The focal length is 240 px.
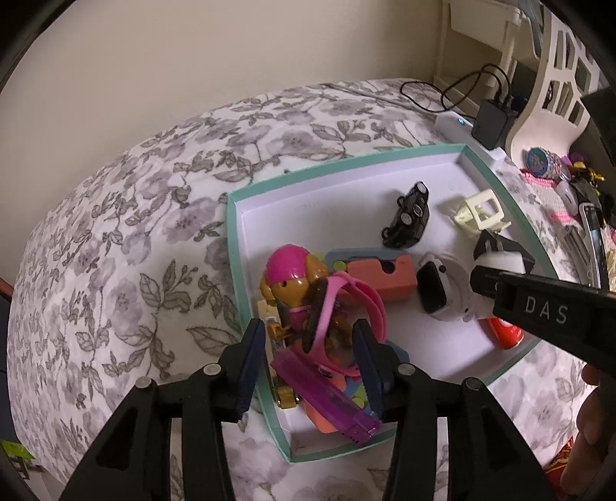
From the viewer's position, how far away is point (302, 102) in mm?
338

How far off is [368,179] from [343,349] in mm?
176

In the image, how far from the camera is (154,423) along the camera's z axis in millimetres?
49

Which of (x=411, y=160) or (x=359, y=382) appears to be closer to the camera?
(x=359, y=382)

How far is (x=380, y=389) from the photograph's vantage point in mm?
71

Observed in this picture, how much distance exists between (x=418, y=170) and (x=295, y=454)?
30.2 centimetres

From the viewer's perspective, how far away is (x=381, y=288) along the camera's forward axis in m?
0.16

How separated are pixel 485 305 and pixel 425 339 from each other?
0.182 ft

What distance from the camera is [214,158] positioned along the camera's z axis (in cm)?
28.8

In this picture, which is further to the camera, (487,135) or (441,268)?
(487,135)

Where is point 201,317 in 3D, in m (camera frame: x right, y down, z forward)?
(-0.094, 0.047, 0.193)

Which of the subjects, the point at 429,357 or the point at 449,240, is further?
the point at 449,240

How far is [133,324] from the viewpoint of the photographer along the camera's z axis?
196 millimetres

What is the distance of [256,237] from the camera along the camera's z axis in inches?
8.70

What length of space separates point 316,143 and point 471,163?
0.20 meters

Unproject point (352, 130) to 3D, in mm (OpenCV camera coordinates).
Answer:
(62, -186, 286)

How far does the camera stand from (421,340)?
0.536 ft

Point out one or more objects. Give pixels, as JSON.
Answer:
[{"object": "pink strap", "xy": [338, 308]}]
